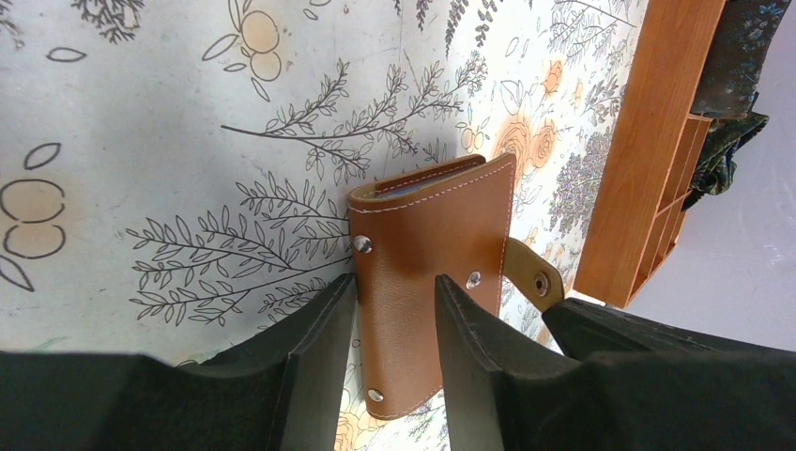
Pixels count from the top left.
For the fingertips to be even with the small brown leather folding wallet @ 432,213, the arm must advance 0.015 m.
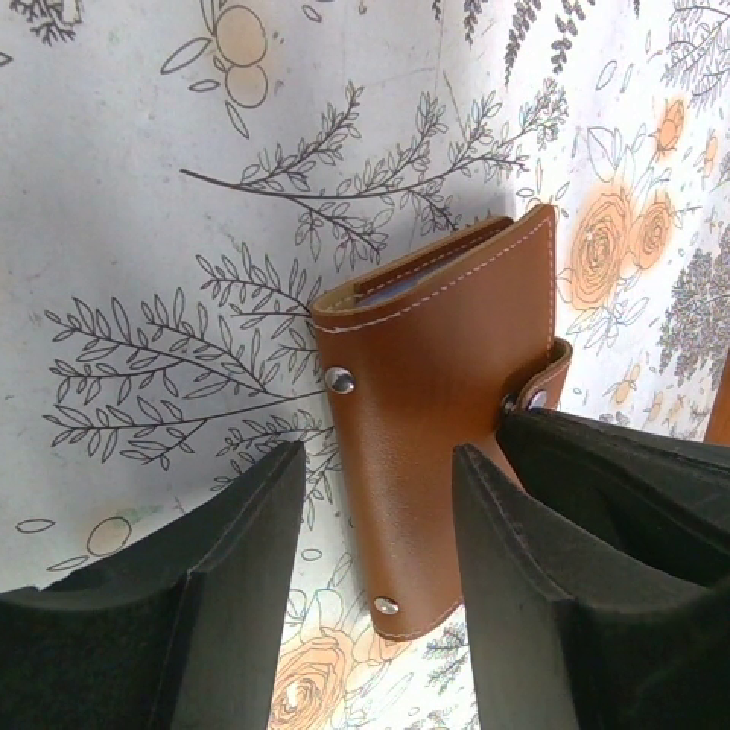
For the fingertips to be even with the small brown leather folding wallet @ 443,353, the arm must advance 0.019 m.
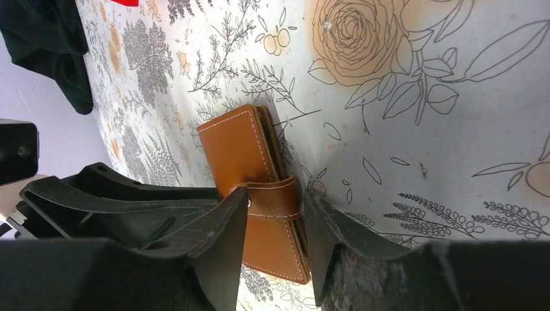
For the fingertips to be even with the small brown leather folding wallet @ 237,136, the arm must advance 0.030 m.
